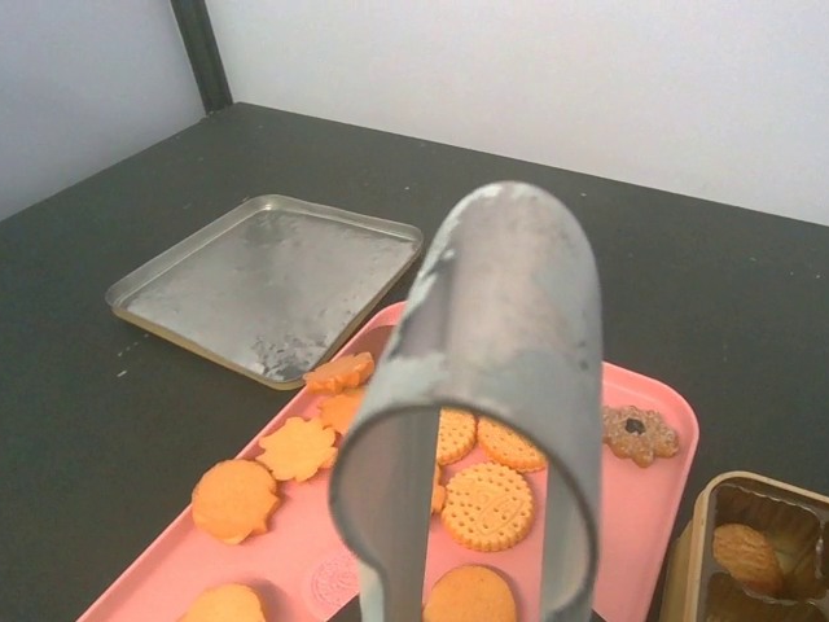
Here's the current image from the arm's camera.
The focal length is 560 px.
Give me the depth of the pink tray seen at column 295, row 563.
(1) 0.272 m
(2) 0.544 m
1
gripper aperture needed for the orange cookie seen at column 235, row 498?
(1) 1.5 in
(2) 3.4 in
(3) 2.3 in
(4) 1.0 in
1
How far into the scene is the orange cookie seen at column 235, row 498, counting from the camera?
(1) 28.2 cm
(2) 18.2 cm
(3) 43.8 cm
1
